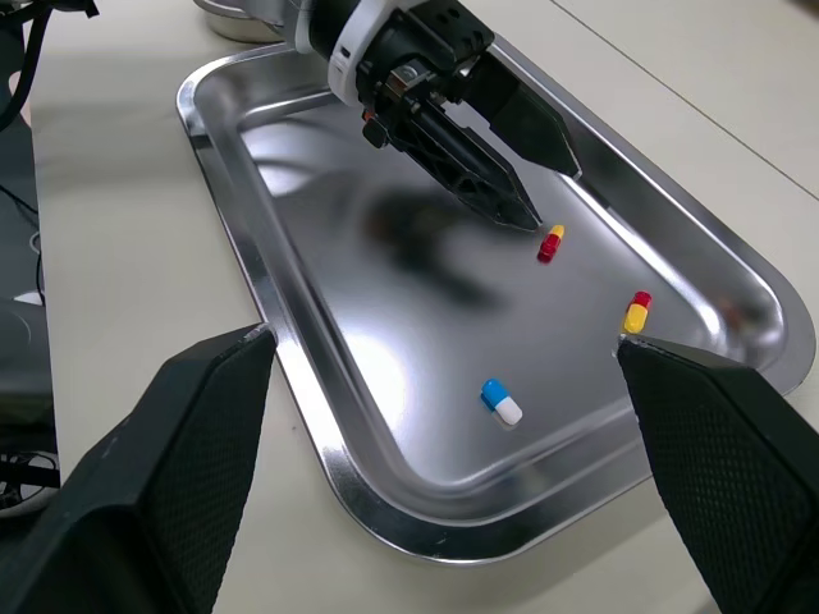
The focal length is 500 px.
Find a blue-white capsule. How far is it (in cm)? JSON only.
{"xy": [495, 397], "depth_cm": 19.9}
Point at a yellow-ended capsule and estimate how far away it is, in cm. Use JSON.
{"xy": [637, 314], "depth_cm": 22.7}
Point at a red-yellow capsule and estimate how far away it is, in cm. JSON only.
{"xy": [553, 239], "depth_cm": 24.8}
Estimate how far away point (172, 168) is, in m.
0.276
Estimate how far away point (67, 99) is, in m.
0.308
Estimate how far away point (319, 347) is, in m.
0.206
